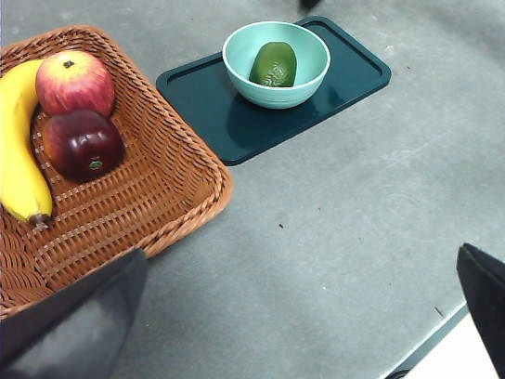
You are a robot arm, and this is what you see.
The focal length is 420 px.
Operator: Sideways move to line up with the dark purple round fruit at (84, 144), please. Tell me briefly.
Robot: Close to 192 millimetres left.
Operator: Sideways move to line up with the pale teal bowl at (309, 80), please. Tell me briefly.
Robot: Close to 5 millimetres right.
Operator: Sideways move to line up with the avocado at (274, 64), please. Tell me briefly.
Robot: Close to 35 millimetres left.
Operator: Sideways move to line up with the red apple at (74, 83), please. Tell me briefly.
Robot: Close to 214 millimetres left.
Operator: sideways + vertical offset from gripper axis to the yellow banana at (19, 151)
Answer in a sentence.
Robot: The gripper should go 252 millimetres left and 56 millimetres down.
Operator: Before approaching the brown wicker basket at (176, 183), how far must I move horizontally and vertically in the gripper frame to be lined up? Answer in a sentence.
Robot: You'd move 123 millimetres left and 94 millimetres down.
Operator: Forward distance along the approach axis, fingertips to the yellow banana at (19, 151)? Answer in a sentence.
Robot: That'd be 245 millimetres.
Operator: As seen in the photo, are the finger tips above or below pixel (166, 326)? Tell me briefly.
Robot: The finger tips appear above pixel (166, 326) in the photo.
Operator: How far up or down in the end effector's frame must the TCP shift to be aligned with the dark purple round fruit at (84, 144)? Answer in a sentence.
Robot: You'd move 48 millimetres down.
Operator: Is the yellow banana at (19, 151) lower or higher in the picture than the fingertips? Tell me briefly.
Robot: The yellow banana at (19, 151) is higher in the picture.
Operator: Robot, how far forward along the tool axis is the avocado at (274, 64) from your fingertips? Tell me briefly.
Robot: Around 376 millimetres to go.
